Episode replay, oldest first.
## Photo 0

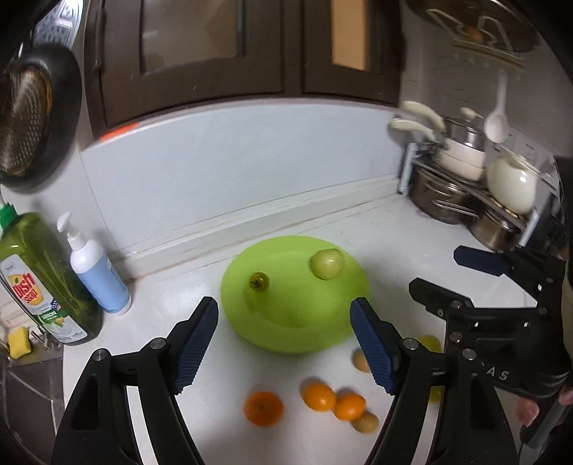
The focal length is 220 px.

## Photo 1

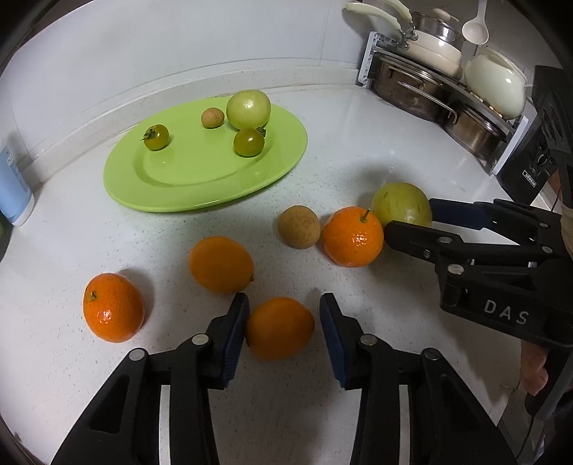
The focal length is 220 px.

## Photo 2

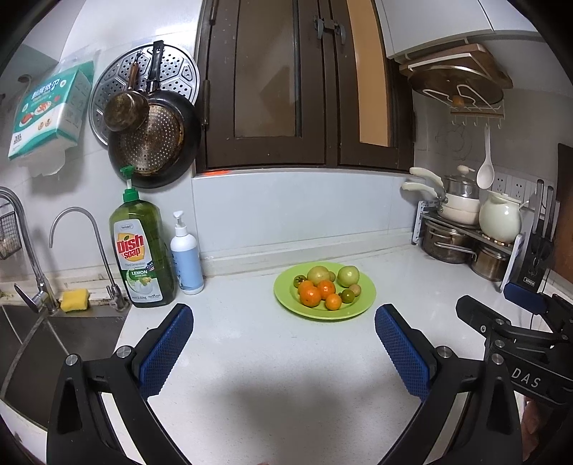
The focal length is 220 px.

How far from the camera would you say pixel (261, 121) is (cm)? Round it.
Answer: 53 centimetres
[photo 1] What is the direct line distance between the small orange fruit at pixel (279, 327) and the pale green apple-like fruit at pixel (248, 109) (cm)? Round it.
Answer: 21 centimetres
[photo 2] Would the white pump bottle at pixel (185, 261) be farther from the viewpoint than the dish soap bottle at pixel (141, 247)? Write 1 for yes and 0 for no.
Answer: 1
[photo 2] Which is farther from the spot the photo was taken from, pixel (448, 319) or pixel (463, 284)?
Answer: pixel (463, 284)
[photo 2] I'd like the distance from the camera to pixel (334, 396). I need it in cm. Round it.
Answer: 24 centimetres
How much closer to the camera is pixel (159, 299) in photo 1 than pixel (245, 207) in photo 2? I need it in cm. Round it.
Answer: 40 centimetres
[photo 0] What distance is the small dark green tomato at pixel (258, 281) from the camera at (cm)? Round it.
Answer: 31 centimetres
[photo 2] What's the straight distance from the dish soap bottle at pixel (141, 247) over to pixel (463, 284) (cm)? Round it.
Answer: 78 centimetres
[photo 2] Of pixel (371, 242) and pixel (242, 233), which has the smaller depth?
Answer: pixel (242, 233)
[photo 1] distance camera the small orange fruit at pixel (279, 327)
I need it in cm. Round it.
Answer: 9 centimetres
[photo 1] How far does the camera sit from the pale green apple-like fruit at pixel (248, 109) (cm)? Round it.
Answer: 20 centimetres
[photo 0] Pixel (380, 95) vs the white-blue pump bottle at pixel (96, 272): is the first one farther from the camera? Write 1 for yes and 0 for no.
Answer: 1
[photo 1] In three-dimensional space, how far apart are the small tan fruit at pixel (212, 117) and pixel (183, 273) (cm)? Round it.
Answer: 18 centimetres
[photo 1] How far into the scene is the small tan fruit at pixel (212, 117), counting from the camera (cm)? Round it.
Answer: 21 centimetres
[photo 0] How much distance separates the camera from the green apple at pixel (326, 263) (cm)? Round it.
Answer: 32 centimetres
